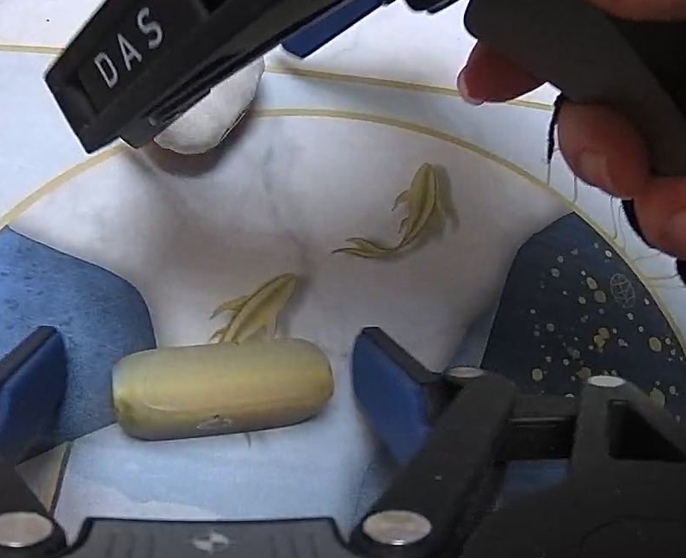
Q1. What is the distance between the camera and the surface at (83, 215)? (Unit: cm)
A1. 18 cm

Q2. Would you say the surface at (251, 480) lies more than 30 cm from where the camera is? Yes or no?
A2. no

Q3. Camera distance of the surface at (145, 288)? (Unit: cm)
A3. 17 cm

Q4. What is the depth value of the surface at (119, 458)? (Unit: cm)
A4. 15 cm

